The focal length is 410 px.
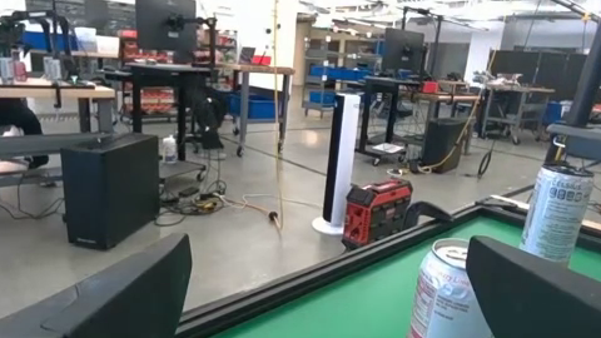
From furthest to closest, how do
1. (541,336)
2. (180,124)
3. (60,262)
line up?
(180,124)
(60,262)
(541,336)

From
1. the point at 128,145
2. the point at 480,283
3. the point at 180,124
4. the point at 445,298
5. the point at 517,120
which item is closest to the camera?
the point at 480,283

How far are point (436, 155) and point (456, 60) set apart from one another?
6.926ft

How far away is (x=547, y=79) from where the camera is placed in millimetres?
4777

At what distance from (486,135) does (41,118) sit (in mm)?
4740

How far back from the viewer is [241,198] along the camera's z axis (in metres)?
2.78

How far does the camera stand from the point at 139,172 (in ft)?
7.38

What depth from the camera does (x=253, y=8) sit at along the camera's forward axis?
4684 millimetres

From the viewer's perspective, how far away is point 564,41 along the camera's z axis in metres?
4.79

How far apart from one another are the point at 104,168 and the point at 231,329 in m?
1.80

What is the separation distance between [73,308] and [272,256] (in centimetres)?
201.7

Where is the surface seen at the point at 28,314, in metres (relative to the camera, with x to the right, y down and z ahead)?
(-0.043, 0.023, 0.062)

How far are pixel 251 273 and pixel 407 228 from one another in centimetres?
131.9

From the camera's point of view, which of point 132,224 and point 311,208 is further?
point 311,208

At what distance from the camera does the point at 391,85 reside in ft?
12.09

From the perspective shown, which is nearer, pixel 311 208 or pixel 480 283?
pixel 480 283

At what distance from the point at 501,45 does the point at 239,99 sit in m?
3.24

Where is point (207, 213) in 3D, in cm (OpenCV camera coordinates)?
(-58.3, 27.9, 251.7)

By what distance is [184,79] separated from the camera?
3.09 m

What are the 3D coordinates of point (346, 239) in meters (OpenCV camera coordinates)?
(0.251, 0.392, 2.236)

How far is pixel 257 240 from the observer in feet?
7.20

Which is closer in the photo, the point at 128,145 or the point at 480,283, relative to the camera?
the point at 480,283

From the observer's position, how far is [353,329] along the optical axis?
1.309ft
